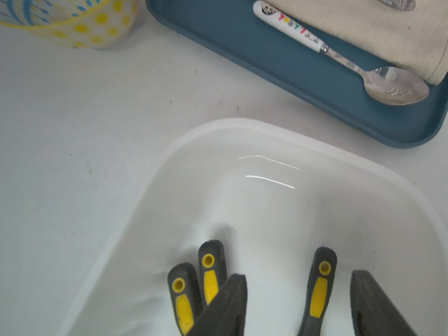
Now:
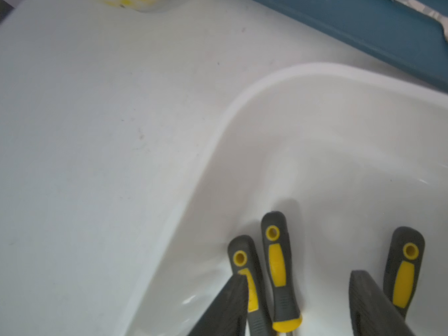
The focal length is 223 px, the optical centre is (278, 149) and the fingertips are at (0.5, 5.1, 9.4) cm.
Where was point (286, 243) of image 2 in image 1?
[221, 269]
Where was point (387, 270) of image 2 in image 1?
[308, 285]
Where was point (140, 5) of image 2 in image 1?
[94, 46]
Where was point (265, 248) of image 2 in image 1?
[201, 274]
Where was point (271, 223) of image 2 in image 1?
[208, 252]
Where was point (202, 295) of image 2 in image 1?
[140, 323]
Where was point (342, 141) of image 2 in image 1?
[275, 174]
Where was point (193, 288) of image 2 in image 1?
[130, 317]
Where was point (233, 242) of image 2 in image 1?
[173, 270]
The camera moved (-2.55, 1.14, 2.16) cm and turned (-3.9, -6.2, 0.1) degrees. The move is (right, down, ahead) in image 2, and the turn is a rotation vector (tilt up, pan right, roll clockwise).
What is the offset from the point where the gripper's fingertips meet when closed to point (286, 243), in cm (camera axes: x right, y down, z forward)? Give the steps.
In image 1: (221, 269)
Lens distortion: small
Without the rotation = (221, 269) rotated by (3.9, 6.2, -0.1) degrees = (248, 248)
Shift in x = 248 - 286 = -38 px
Pixels from centre = 248 - 278 = -30 px
Depth = (focal length · move right - pixels from centre · move ahead) / shift = (223 · (-2.55) - (-30) · 2.16) / (-38) = (-568.65 - (-64.8)) / (-38) = -503.85 / (-38) = 13.3 cm
Right of the camera ≈ 0.5 cm
Down from the camera ≈ 5.2 cm
From the fingertips = (right, down, depth) - fingertips = (0.5, 5.2, 13.3) - (0.5, 5.1, 9.4) = (0.0, 0.1, 3.9) cm
Between the fingers? no
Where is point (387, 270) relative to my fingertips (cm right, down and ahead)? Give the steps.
In image 1: (308, 285)
Lens distortion: small
Without the rotation = (308, 285) rotated by (3.9, 6.2, -0.1) degrees = (332, 267)
Shift in x = 332 - 387 = -55 px
Pixels from centre = 332 - 278 = 54 px
Depth = (focal length · move right - pixels from centre · move ahead) / shift = (223 · (-2.55) - 54 · 2.16) / (-55) = (-568.65 - 116.64) / (-55) = -685.29 / (-55) = 12.5 cm
Right of the camera ≈ 6.1 cm
Down from the camera ≈ 6.3 cm
From the fingertips = (right, down, depth) - fingertips = (6.1, 6.3, 12.5) - (0.5, 5.1, 9.4) = (5.6, 1.2, 3.1) cm
Between the fingers? no
